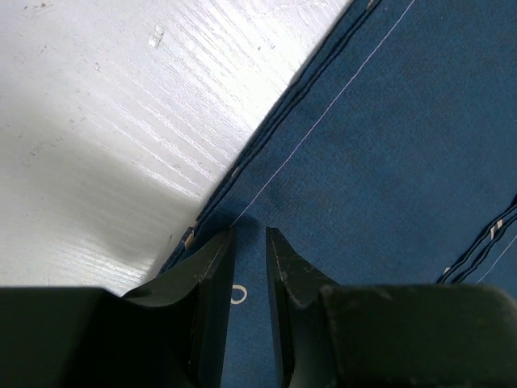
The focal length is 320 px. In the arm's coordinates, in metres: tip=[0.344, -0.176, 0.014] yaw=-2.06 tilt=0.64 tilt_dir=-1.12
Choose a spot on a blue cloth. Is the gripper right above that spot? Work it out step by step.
Blue cloth: pixel (396, 193)
Spot straight below the gripper: (247, 232)
Offset right in the picture ≈ 0.087 m
Offset up in the picture ≈ 0.007 m
Picture right, in the arm's axes = (cos(yaw), sin(yaw)) = (cos(-2.06), sin(-2.06)) = (-0.470, -0.883)
Picture up, in the arm's axes = (-sin(yaw), cos(yaw)) = (0.883, -0.470)
Move = offset right · picture right + offset up · picture up = 0.087 · (-0.470, -0.883) + 0.007 · (0.883, -0.470) = (-0.035, -0.080) m
Goal = tip + move = (0.344, -0.176) + (-0.035, -0.080) = (0.309, -0.256) m
Distance to move = √((-0.035)² + (-0.080)²) = 0.087 m
Lined up (within 0.02 m)? 0.087 ≥ 0.02, so no
